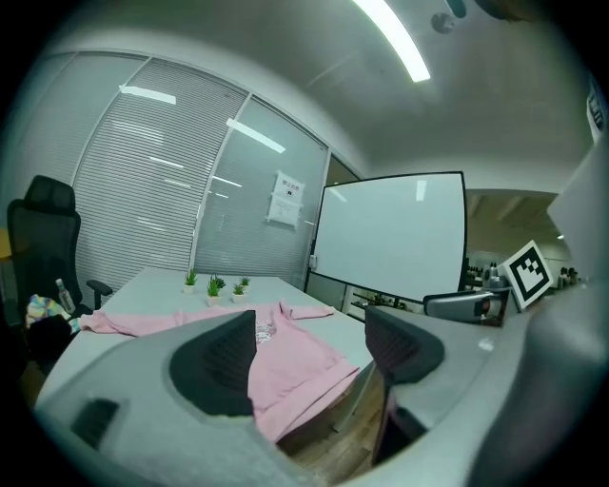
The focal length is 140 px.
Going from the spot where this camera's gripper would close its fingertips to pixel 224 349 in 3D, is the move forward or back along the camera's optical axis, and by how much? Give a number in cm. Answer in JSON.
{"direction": "back", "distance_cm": 5.7}

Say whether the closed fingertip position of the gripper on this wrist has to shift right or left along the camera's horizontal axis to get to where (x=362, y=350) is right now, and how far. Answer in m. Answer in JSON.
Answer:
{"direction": "right", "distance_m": 0.174}

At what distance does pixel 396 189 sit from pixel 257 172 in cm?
112.8

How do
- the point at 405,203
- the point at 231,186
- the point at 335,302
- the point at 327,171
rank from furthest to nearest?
the point at 335,302
the point at 327,171
the point at 231,186
the point at 405,203

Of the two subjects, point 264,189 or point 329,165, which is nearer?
point 264,189

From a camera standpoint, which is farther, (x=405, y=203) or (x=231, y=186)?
(x=231, y=186)

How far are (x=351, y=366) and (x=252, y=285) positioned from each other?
0.745 metres

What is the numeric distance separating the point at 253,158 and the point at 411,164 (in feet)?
7.761

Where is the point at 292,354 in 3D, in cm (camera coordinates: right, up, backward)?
(-4.5, -32.4, -34.6)

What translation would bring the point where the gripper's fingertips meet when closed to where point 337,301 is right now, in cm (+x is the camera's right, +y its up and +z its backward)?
(44.1, -89.7, -200.7)

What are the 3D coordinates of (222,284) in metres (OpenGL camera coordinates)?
(-0.426, -0.217, -0.631)

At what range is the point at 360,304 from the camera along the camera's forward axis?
7.632 ft

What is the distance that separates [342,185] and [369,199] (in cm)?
33.1

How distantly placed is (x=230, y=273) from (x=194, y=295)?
1.715 ft

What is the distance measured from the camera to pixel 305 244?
1.550 meters

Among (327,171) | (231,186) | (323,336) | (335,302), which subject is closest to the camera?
(323,336)

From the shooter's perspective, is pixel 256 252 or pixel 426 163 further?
pixel 426 163

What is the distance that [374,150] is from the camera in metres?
2.361

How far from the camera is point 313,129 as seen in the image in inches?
56.13

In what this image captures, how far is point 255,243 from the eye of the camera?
1185 mm

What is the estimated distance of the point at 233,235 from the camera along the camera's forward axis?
3.470ft

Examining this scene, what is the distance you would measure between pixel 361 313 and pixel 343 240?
161.1 cm

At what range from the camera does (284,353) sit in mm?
343

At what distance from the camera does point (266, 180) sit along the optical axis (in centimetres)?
119.3

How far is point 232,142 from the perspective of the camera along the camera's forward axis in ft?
3.128

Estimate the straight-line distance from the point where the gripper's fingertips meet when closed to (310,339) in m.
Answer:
0.431

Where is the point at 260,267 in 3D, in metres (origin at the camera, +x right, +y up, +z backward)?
(-0.428, -0.237, -1.229)
